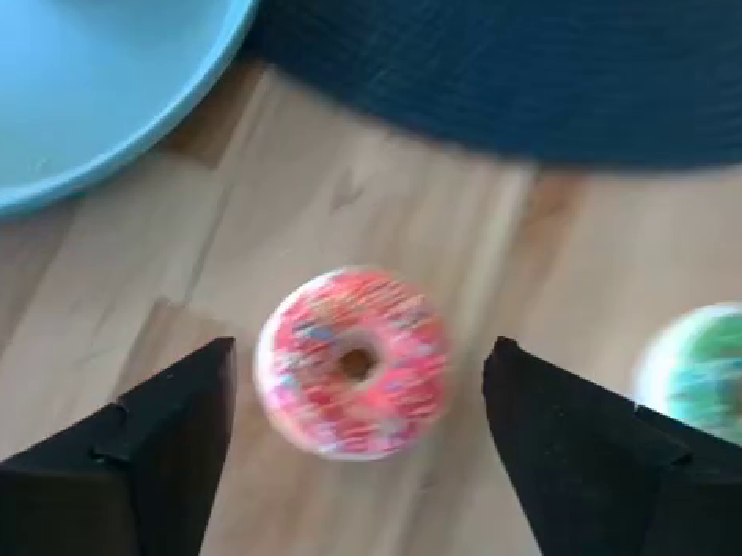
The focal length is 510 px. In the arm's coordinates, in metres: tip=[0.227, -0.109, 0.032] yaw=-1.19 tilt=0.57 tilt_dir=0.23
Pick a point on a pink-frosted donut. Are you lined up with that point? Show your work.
Pink-frosted donut: pixel (312, 330)
Going straight down, the gripper lands at: (345, 372)
Gap right in the image: about -0.009 m
Gap up in the image: about 0.011 m
Image right, in the arm's axes = (cos(yaw), sin(yaw)) = (cos(-1.19), sin(-1.19)) = (0.372, -0.928)
Image up, in the arm's axes = (-sin(yaw), cos(yaw)) = (0.928, 0.372)
Move = gap right * image right + gap up * image up = -0.009 * (0.372, -0.928) + 0.011 * (0.928, 0.372) = (0.007, 0.012) m
Goal = tip + move = (0.227, -0.109) + (0.007, 0.012) = (0.234, -0.097) m
Length of the move = sqrt(0.007^2 + 0.012^2) = 0.014 m
Lined up (within 0.02 m)? 0.014 < 0.02, so yes
